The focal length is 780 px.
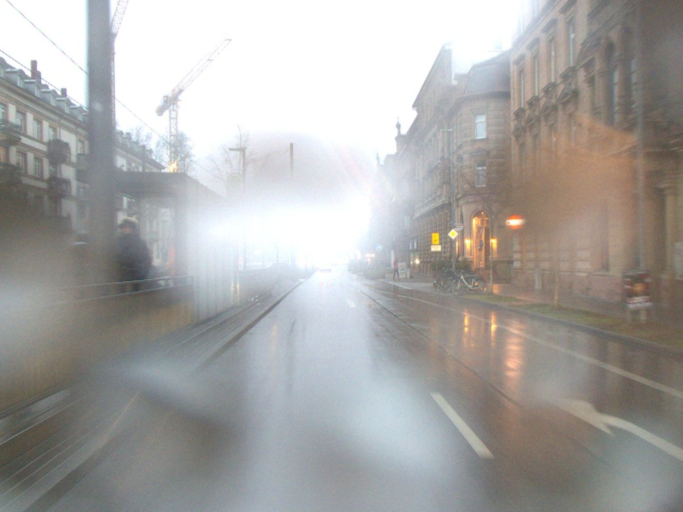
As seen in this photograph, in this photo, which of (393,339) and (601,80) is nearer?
(601,80)

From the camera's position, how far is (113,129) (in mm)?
9660

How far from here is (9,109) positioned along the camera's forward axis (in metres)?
61.7

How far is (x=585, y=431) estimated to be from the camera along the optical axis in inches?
285

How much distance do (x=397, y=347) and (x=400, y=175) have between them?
9645mm

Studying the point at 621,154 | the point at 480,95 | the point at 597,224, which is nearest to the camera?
the point at 621,154

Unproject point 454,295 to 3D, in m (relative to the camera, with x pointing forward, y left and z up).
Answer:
(44.20, -6.39, -2.12)

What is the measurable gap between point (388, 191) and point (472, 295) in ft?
35.6

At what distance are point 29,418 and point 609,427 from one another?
5.22m

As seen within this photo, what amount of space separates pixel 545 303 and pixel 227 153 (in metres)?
12.1

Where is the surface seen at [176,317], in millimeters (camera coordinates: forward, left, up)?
(11841, 2492, -885)

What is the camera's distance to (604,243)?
30.4 metres

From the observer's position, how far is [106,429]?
649 centimetres

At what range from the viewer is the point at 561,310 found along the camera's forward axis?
23954 mm

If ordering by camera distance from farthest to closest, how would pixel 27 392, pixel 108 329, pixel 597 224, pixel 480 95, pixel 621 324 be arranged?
1. pixel 480 95
2. pixel 597 224
3. pixel 621 324
4. pixel 108 329
5. pixel 27 392

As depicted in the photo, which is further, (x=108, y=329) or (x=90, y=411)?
(x=108, y=329)

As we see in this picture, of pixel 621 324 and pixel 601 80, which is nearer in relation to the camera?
pixel 621 324

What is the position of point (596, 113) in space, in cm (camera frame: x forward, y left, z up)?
(2662, -869, 465)

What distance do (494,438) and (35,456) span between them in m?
3.79

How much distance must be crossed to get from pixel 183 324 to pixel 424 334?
1365 inches

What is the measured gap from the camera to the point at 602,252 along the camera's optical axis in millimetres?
30456

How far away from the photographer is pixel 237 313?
61.7ft

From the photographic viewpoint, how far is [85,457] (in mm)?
5820
